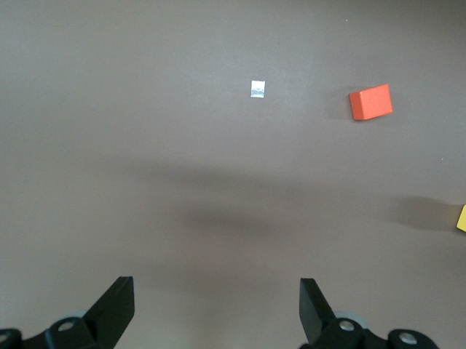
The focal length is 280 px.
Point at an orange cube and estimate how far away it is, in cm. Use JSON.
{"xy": [370, 101], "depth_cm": 46.8}
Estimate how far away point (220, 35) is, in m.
0.497
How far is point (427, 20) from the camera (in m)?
0.485
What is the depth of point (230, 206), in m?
0.564
